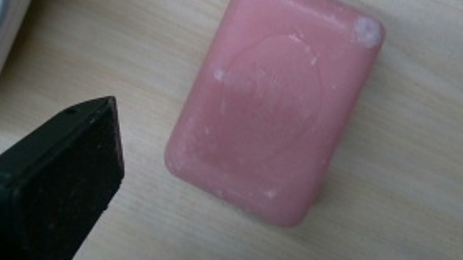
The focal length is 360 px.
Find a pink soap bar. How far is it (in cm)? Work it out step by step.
Position in the image: (296, 45)
Edge pixels: (201, 66), (343, 128)
Span in pixels = sqrt((343 - 201)^2 + (128 - 66)^2) = 155 px
Real span: about 5.0 cm
Distance = focal length * real span / span in pixels = 360 * 5.0 / 155 = 11.6 cm
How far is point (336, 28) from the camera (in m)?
0.113
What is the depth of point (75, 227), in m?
0.071
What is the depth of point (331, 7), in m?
0.114
